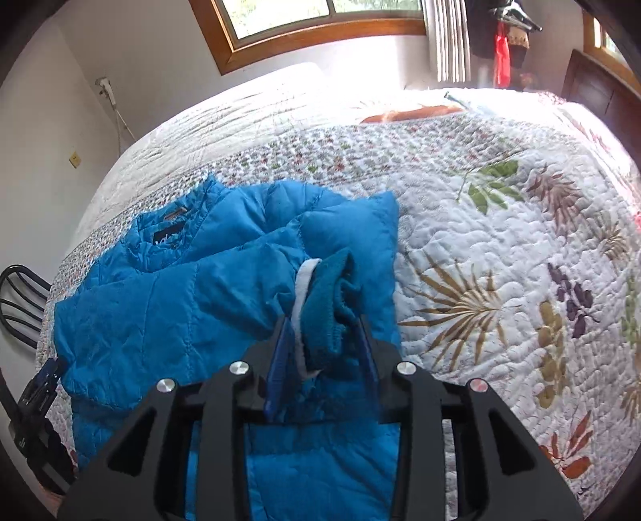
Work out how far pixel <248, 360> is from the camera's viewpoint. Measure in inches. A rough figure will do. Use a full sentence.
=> The camera is separated from pixel <248, 360> by 3 in.
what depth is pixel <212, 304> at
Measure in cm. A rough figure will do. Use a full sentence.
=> Pixel <212, 304> has a depth from the camera of 17 cm.
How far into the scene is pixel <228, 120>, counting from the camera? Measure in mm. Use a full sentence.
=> Pixel <228, 120> lies at roughly 516 mm from the camera.
